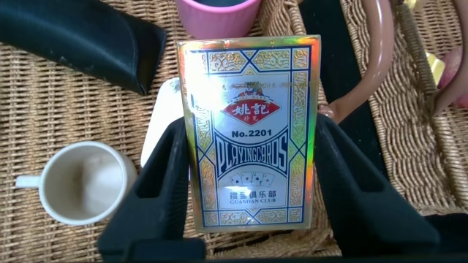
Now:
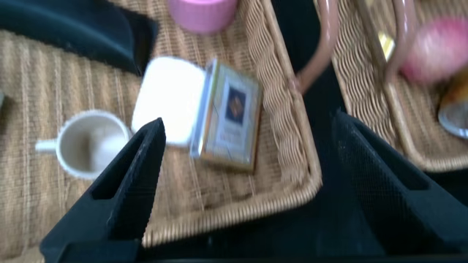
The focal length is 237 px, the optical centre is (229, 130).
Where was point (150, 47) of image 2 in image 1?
[156, 60]
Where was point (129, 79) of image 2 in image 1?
[131, 100]
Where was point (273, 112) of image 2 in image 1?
hidden
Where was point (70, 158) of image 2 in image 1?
[57, 195]
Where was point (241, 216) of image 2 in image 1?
out of view
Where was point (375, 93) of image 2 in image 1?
[418, 121]
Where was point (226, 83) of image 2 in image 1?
hidden
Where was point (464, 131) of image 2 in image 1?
out of view
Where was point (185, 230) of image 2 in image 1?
out of view
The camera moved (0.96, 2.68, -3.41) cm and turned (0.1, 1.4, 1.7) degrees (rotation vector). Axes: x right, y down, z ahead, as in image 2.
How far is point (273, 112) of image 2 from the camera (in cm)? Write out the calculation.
In image 1: hidden, so can't triangulate
Depth ≈ 24.9 cm
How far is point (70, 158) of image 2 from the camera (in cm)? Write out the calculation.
In image 1: (57, 195)
Lens distortion: small
Without the rotation = (57, 195) rotated by (-0.1, -1.4, -1.7) degrees = (50, 202)
Shift in y = 202 − 158 = 44 px
Pixels from centre = 202 − 130 = 72 px
Depth = (focal length × move down − pixels from centre × move ahead) / shift = (237 × 2.68 − 72 × (-3.41)) / 44 = (635.16 − (-245.52)) / 44 = 880.68 / 44 = 20.0 cm
